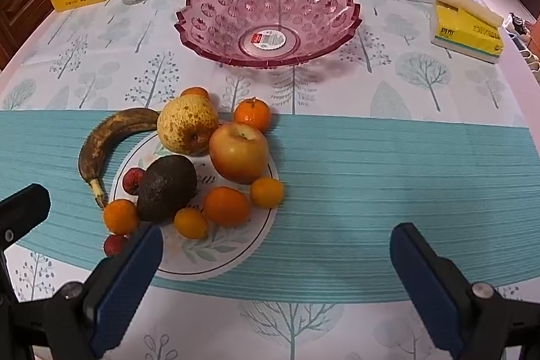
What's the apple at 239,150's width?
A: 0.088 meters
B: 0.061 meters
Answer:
B
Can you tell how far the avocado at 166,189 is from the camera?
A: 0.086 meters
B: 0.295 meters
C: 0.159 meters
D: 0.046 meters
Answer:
B
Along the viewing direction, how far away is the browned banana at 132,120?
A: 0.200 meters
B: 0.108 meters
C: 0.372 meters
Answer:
C
